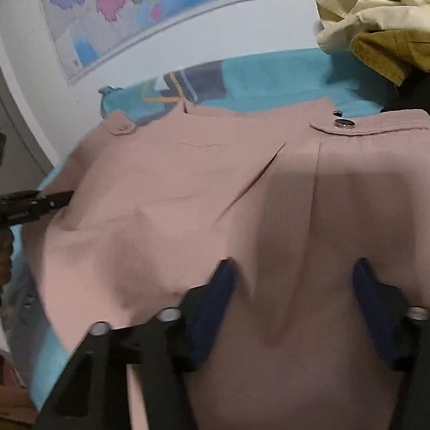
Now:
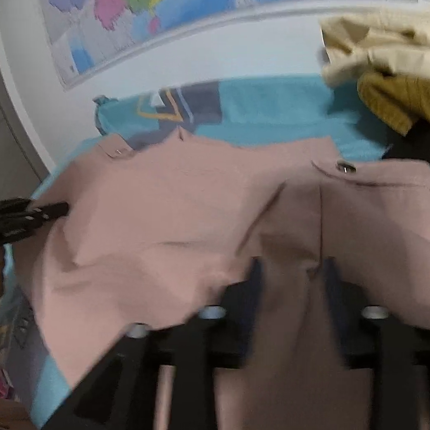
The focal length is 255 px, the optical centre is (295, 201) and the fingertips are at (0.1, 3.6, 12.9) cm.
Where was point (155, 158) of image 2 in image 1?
[158, 130]
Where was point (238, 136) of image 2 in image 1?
[240, 106]
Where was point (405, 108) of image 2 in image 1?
[395, 58]
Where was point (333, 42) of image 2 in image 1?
[327, 13]
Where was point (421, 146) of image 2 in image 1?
[416, 97]
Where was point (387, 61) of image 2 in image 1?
[376, 19]
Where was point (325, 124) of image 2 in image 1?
[325, 91]
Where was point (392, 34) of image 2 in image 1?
out of view
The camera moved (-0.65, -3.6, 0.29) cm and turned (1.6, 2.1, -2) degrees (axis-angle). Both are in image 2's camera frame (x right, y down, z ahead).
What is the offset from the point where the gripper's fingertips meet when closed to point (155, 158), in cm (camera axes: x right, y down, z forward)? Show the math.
Match in image 1: (158, 130)
Lens distortion: too large to triangulate
Depth ≈ 23.4 cm
Right of the camera ≈ -14.5 cm
Down from the camera ≈ -4.4 cm
Offset = (right, down, depth) − fingertips = (-14.5, -4.4, 23.4) − (0.1, 3.6, 12.9) = (-14.6, -8.0, 10.5) cm
Between the fingers? no
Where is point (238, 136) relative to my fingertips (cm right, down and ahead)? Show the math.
Match in image 1: (240, 106)
Lens distortion: too large to triangulate
Depth ≈ 33.1 cm
Right of the camera ≈ -7.7 cm
Down from the camera ≈ -8.7 cm
Offset = (right, down, depth) − fingertips = (-7.7, -8.7, 33.1) − (0.1, 3.6, 12.9) = (-7.8, -12.3, 20.2) cm
Between the fingers? no
